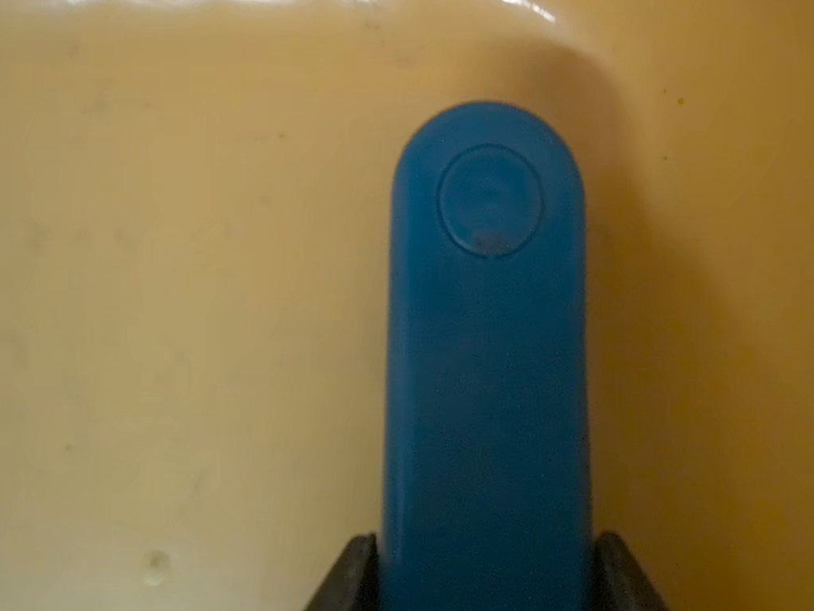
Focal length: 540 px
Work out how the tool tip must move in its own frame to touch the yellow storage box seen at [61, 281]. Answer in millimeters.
82 mm left, 39 mm up, 26 mm forward
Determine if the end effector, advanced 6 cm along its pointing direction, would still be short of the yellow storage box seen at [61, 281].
No
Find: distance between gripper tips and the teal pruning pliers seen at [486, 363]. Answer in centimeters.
4.0 cm
